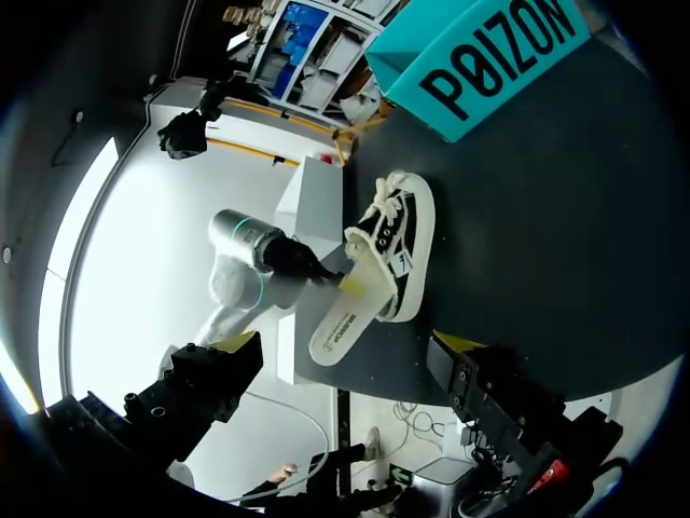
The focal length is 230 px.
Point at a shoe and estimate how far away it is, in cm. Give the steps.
Location: (396, 227)
Edges: (346, 238), (429, 252)
Apparent size = sqrt((429 - 346)^2 + (252 - 238)^2) = 84 px
Physical size: about 13.4 cm
Distance from the camera = focal length * physical size / apparent size = 230 * 13.4 / 84 = 36.7 cm
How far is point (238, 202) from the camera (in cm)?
178.9
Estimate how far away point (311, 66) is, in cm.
162.7
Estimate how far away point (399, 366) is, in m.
0.350
